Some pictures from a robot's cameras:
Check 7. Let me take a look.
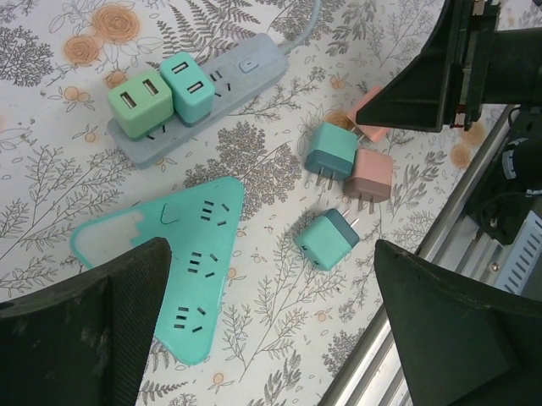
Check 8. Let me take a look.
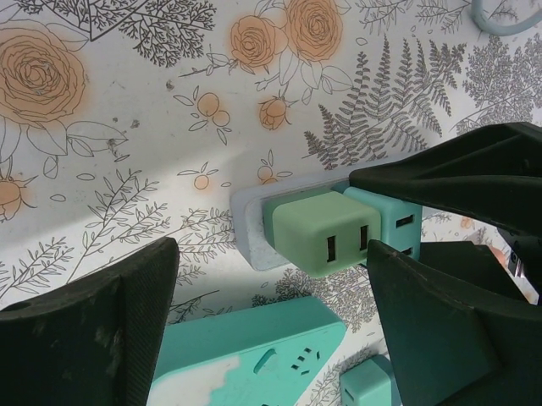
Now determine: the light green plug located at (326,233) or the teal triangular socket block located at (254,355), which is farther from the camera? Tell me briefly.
I think the teal triangular socket block.

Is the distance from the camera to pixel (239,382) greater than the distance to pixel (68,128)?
Yes

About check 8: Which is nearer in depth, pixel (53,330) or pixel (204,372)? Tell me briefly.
Pixel (53,330) is closer to the camera.

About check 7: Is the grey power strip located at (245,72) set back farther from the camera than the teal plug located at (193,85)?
Yes

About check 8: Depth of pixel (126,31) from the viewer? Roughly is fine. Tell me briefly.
6 inches or so.

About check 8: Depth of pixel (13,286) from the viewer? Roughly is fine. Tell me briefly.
About 6 inches from the camera.

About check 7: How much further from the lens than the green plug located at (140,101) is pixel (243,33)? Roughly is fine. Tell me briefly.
Pixel (243,33) sits 4 inches further back.

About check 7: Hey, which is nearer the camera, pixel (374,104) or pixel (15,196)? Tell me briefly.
Closer: pixel (15,196)

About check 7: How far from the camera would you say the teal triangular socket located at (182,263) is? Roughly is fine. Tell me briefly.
Looks like 10 inches.

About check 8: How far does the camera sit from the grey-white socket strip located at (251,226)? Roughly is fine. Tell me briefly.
Roughly 7 inches from the viewpoint.

